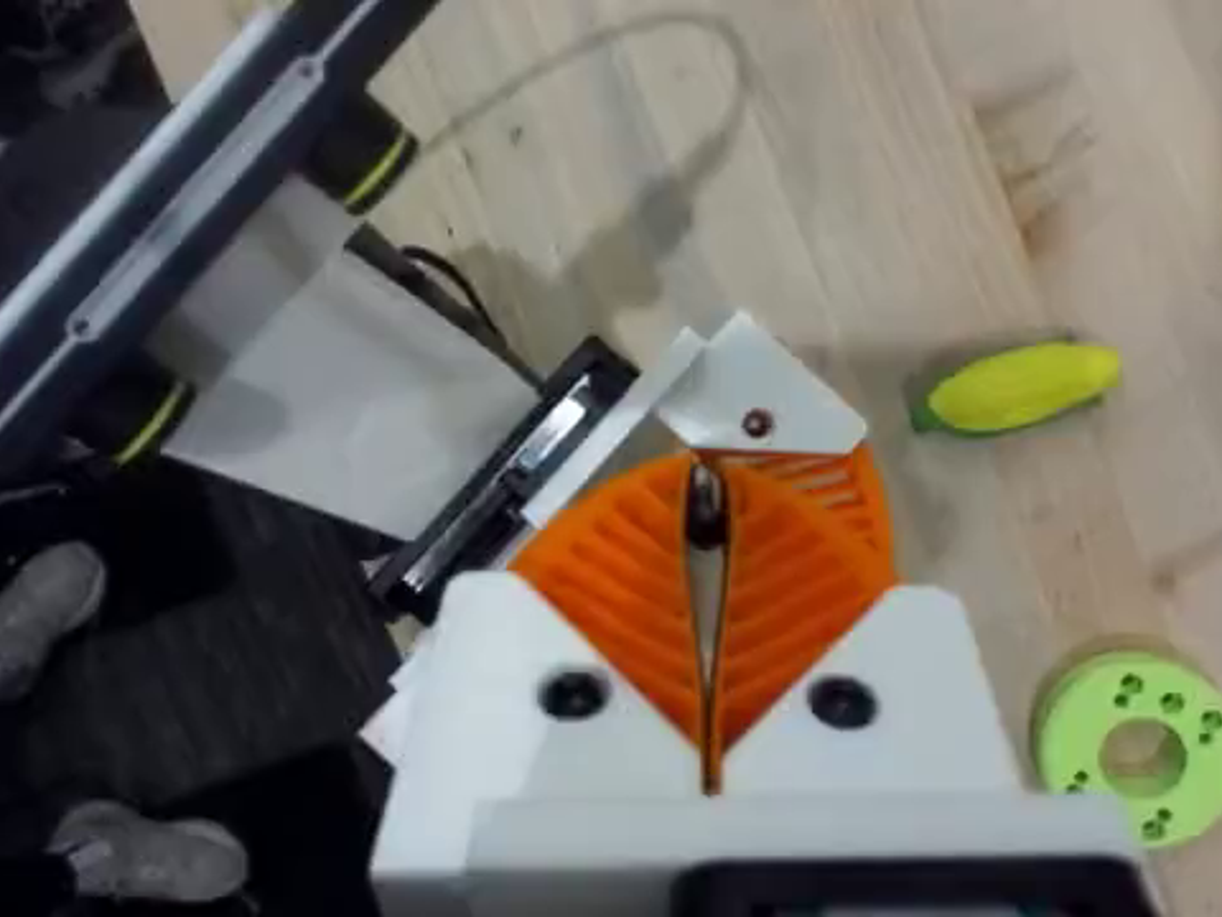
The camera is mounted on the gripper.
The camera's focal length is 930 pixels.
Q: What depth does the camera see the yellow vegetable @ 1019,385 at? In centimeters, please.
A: 40.5 centimeters
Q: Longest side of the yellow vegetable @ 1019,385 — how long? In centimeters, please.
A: 9.1 centimeters
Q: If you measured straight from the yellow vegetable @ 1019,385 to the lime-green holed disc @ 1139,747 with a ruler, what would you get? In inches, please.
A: 7.3 inches
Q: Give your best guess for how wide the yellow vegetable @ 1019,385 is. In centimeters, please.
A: 3.5 centimeters
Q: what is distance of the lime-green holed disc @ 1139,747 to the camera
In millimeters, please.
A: 440 millimeters
